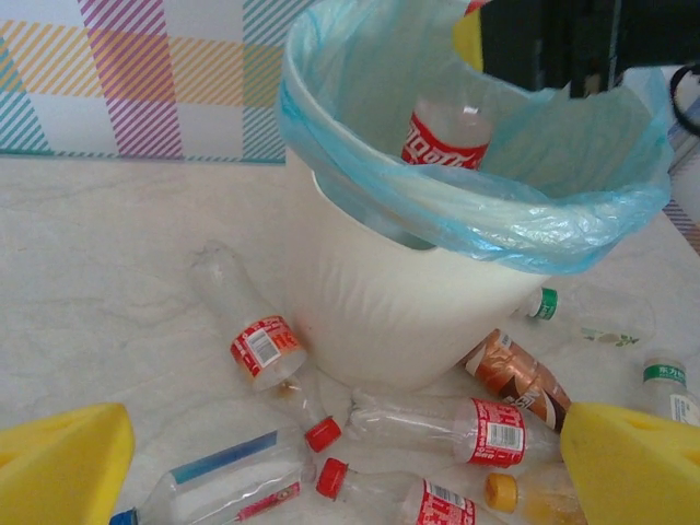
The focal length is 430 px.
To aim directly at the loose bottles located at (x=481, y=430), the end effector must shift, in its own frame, down.
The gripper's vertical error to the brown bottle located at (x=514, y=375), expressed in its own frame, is 22.1 centimetres down.
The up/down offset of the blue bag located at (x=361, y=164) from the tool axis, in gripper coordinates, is 2.2 centimetres up.
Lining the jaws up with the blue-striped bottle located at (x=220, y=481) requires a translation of 10.0 centimetres left and 23.6 centimetres down.
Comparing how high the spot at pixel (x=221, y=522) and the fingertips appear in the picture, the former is lower.
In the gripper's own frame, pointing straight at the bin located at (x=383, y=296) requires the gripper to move down.
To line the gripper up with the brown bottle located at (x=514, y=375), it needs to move 17.4 centimetres right.
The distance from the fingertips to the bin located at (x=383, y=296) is 21.1 centimetres.
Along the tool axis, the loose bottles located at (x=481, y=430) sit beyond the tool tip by 21.2 centimetres.
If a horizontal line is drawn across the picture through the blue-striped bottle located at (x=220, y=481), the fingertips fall above it.
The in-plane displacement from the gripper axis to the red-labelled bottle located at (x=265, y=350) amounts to 7.3 centimetres left and 17.3 centimetres down.
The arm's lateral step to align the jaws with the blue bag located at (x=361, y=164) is 0.9 centimetres right.
